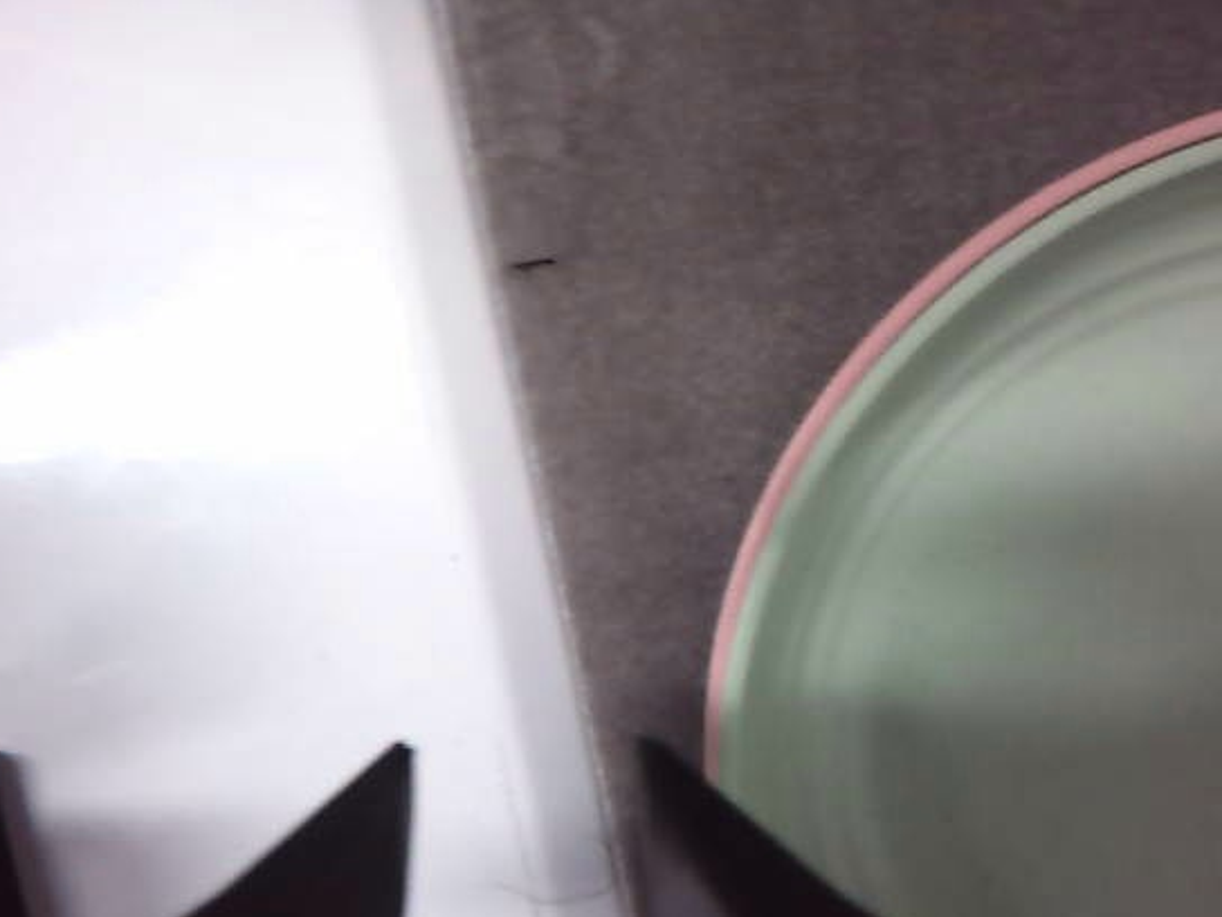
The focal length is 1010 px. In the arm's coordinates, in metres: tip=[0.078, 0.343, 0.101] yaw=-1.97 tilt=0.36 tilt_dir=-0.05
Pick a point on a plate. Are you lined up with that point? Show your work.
Plate: at (964, 691)
Spot straight below the gripper: (573, 668)
Gap right in the image ≈ 0.072 m
Gap up in the image ≈ 0.000 m
Image right, in the arm's axes = (cos(yaw), sin(yaw)) = (cos(-1.97), sin(-1.97)) = (-0.389, -0.921)
Image up, in the arm's axes = (-sin(yaw), cos(yaw)) = (0.921, -0.389)
Move = gap right * image right + gap up * image up = 0.072 * (-0.389, -0.921) + 0.000 * (0.921, -0.389) = (-0.028, -0.066) m
Goal = tip + move = (0.078, 0.343) + (-0.028, -0.066) = (0.050, 0.277) m
Length of the move = sqrt((-0.028)^2 + (-0.066)^2) = 0.072 m
Lined up (within 0.02 m)? 0.072 >= 0.02, so no
